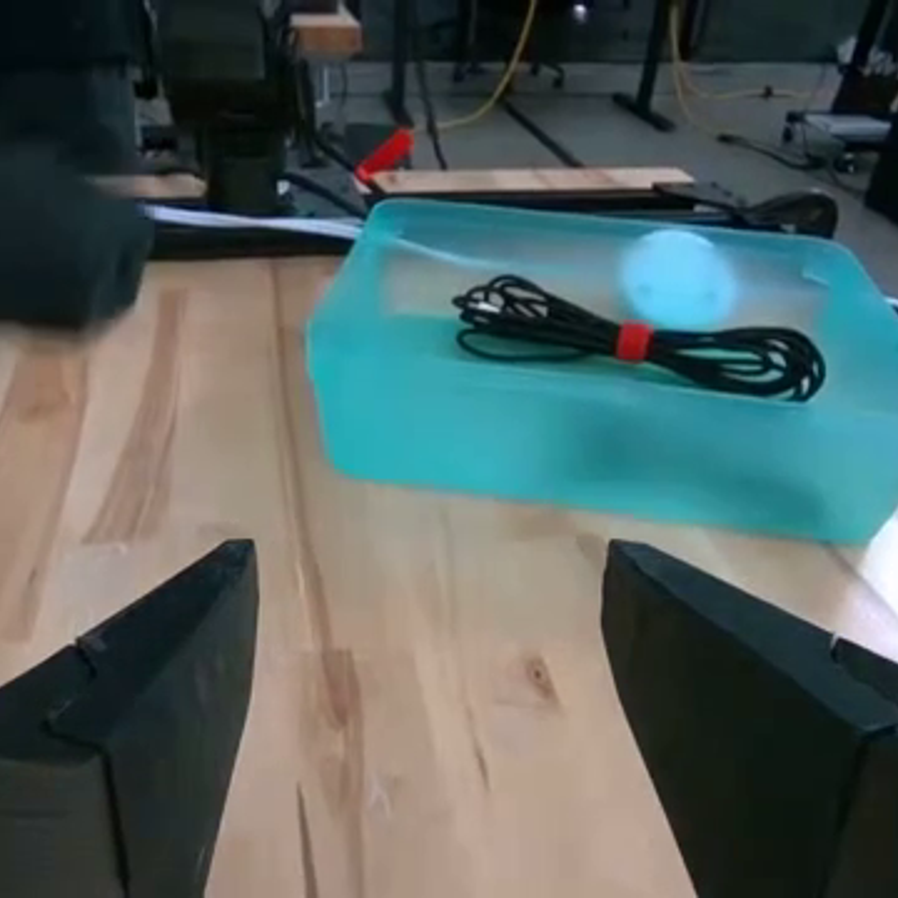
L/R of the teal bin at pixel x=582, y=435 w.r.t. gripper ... Right
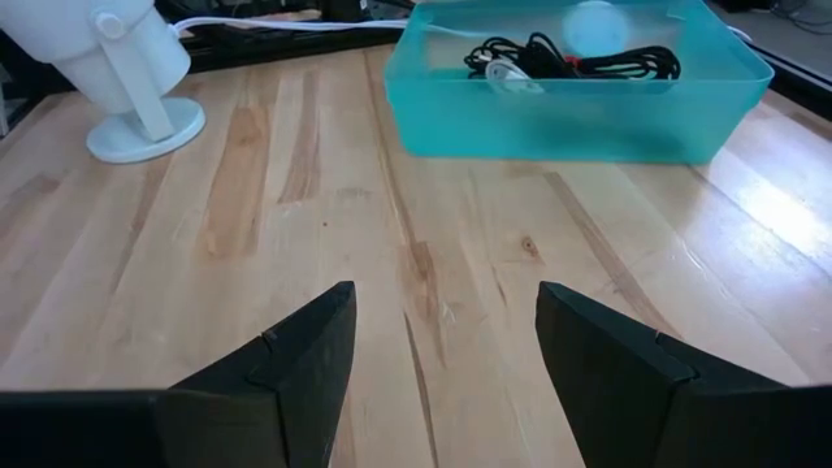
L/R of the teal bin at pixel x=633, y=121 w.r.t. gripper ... Right
